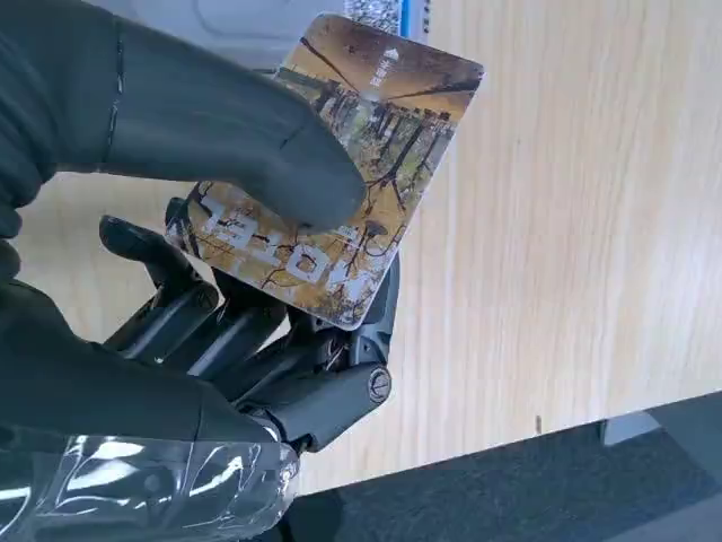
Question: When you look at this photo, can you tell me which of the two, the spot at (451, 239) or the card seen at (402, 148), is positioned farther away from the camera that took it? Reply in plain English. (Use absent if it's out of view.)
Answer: I think the spot at (451, 239).

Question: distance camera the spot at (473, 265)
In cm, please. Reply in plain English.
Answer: The depth is 25.9 cm.

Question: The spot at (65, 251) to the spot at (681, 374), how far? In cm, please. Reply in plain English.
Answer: I get 39.4 cm.

